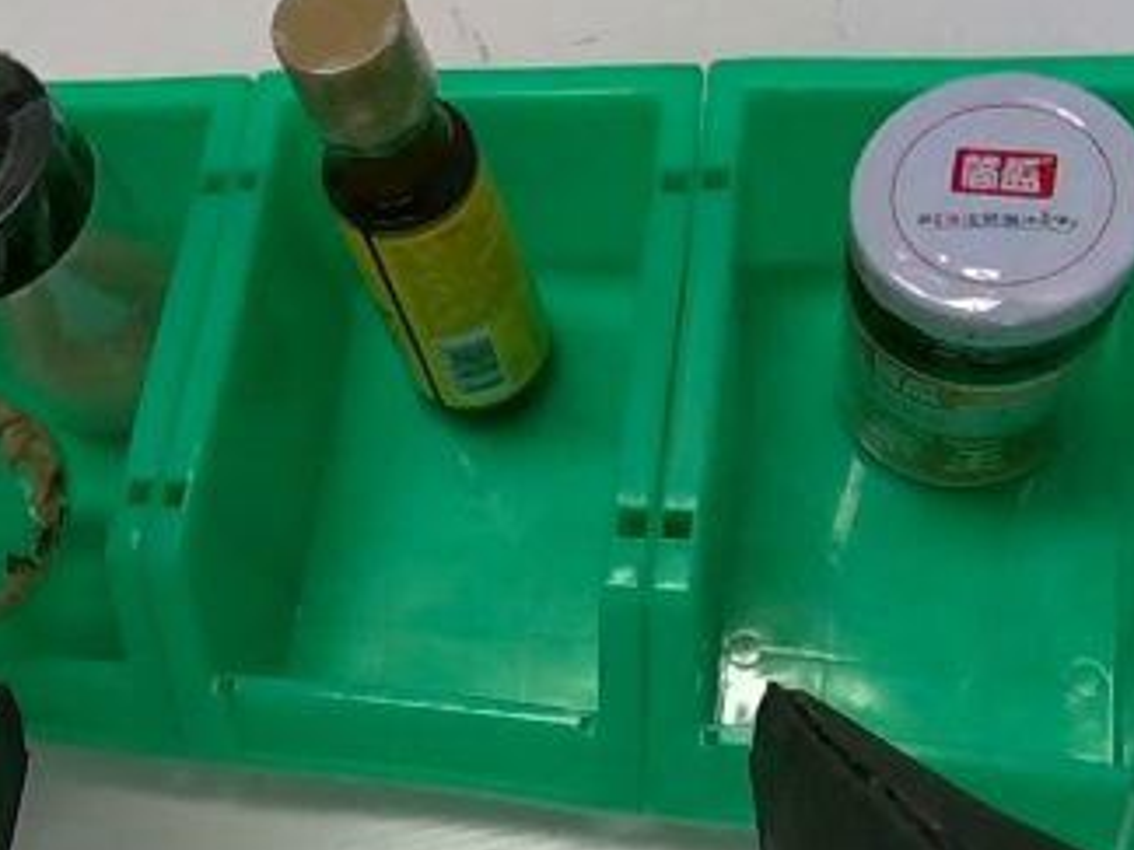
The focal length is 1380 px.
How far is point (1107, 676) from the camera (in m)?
0.340
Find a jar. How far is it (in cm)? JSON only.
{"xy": [1006, 190], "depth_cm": 28.5}
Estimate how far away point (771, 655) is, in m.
0.361
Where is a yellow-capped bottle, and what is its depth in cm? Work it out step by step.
Pixel: (407, 173)
Edge pixels: (342, 219), (479, 158)
Size in the image = √((479 − 342)² + (219 − 158)²) = 150 px
Physical size ≈ 3.4 cm
Depth = focal length × physical size ÷ size in the image = 1380 × 3.4 ÷ 150 = 31.3 cm
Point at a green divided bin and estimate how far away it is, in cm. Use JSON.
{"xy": [1051, 634], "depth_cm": 34.6}
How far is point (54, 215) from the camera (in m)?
0.343
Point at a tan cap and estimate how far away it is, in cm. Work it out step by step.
Pixel: (344, 33)
Edge pixels: (291, 82), (418, 31)
Size in the image = √((418 − 291)² + (82 − 31)²) = 137 px
Physical size ≈ 2.7 cm
Depth = focal length × physical size ÷ size in the image = 1380 × 2.7 ÷ 137 = 27.2 cm
